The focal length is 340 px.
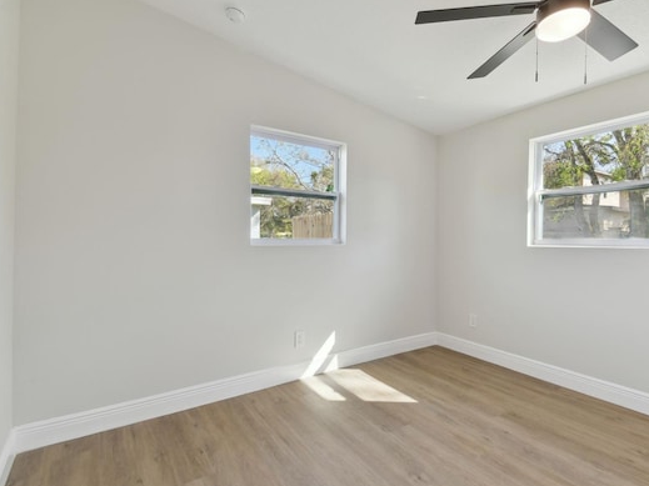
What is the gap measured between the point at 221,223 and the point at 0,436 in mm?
1645

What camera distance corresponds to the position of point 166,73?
251 centimetres

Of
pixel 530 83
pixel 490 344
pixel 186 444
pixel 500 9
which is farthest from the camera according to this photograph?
pixel 490 344

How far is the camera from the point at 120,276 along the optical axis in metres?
2.35

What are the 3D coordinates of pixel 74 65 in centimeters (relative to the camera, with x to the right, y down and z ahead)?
(-151, -108, 224)

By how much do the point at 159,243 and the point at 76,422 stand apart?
1.20m

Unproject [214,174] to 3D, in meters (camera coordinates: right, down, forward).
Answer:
(-0.81, -0.51, 2.65)

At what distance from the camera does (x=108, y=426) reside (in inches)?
89.6

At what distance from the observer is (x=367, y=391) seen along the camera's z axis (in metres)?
2.70

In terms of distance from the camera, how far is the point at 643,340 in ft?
7.25

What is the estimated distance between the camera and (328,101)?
315 centimetres

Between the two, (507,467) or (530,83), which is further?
(530,83)

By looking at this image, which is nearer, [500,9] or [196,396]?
[500,9]

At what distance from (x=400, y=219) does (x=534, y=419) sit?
2151 mm

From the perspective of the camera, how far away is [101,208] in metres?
2.30

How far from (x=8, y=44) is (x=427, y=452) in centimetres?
316

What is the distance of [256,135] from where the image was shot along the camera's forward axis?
9.58 ft

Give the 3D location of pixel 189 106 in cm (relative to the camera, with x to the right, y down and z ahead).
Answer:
(-96, -98, 257)

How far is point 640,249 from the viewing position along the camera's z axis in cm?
223

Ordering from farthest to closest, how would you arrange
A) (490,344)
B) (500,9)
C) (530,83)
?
(490,344) → (530,83) → (500,9)

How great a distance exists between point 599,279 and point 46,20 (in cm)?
409

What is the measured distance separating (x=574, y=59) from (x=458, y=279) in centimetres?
220
